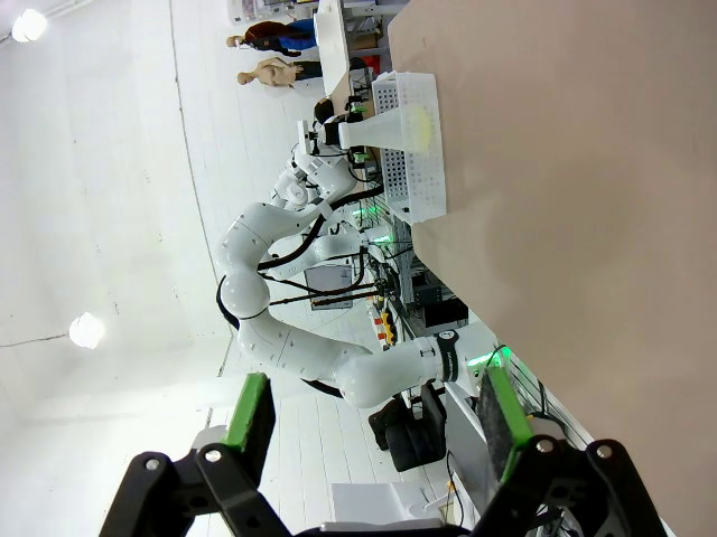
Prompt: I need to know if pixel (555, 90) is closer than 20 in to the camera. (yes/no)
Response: Yes

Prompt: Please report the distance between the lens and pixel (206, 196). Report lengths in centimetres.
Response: 407.4 cm

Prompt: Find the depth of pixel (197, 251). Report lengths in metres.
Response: 4.244 m

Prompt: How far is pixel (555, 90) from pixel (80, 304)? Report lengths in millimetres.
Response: 5210 mm

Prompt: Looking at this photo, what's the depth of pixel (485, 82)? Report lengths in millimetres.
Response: 493 mm

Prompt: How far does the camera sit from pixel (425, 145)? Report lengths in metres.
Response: 0.699 m

